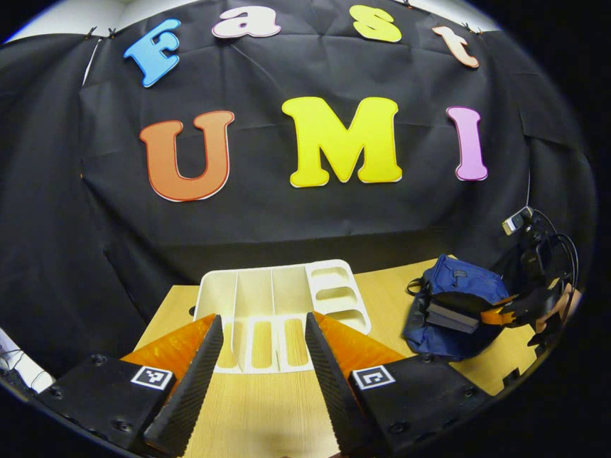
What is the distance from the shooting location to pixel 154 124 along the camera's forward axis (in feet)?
1.453

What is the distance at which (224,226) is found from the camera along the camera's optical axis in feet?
1.930

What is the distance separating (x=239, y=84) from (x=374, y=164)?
43.8 cm

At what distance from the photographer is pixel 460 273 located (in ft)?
1.731

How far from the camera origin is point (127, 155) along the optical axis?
453mm

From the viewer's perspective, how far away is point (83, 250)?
45.5cm

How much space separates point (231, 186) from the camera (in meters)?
0.550

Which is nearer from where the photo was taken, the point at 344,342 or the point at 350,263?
the point at 344,342

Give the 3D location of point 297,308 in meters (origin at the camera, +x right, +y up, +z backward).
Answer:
(-0.016, -0.234, -0.552)

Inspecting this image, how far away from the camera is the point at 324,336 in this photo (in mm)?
117

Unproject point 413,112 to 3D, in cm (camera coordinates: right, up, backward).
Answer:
(33.7, 37.8, -52.5)

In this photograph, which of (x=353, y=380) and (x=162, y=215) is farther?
(x=162, y=215)

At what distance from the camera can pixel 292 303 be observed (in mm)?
543

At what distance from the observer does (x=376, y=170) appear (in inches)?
23.07

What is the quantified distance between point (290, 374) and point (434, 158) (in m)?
0.770

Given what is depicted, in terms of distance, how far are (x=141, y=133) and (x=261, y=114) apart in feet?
1.127

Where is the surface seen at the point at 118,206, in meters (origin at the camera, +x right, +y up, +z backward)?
(-0.553, 0.075, -0.497)

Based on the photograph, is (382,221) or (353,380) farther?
(382,221)

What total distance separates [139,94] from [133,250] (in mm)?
571

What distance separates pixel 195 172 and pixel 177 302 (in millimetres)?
447

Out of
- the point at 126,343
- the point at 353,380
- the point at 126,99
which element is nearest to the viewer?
the point at 353,380

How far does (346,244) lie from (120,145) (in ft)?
2.460

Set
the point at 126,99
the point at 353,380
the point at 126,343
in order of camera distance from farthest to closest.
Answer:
1. the point at 126,343
2. the point at 126,99
3. the point at 353,380
